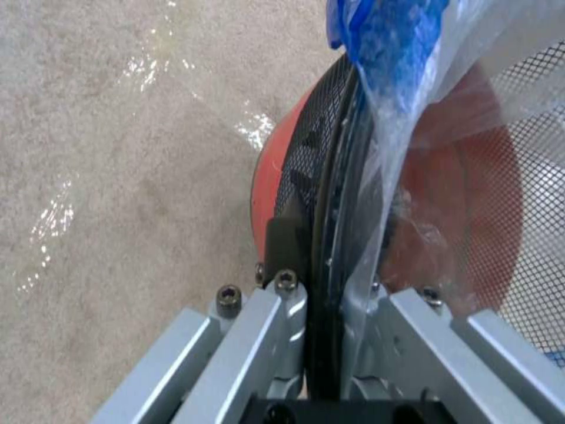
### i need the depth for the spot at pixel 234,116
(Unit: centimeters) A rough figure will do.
42 cm

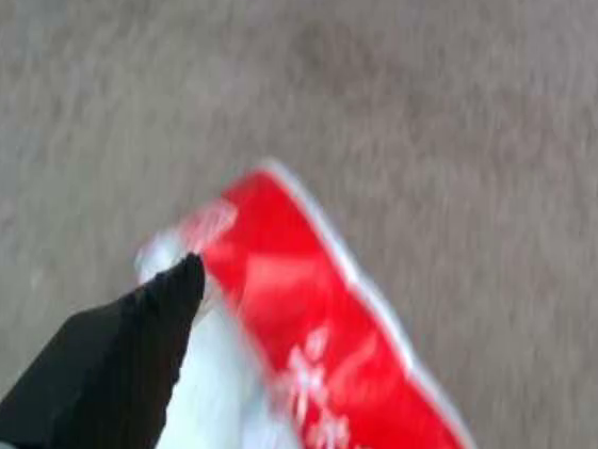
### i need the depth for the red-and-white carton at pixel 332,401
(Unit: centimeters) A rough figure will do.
20 cm

